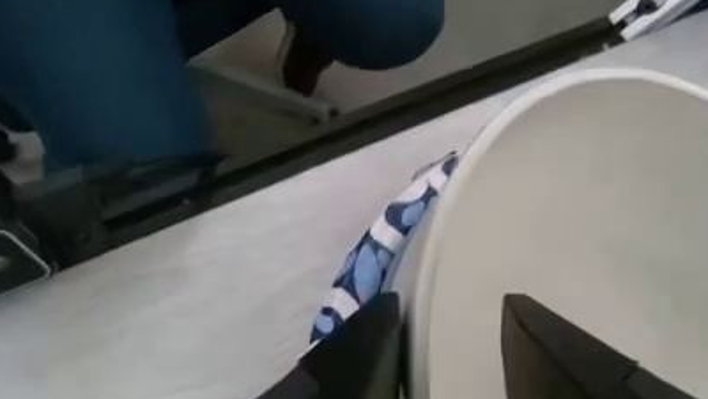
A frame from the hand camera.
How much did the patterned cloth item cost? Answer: The photo doesn't show its price, so I can't tell.
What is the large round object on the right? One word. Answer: Container
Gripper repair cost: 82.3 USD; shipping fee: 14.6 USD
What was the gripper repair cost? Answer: 82.3 USD
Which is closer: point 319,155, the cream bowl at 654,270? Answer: the cream bowl at 654,270
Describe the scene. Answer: A large, pale round container stands on a whitish surface, with dark gripper fingers on either side of its rim. A blue and white patterned fabric item lies beside it. Beyond the surface's dark edge, someone in blue trousers is partly visible above a grey floor.
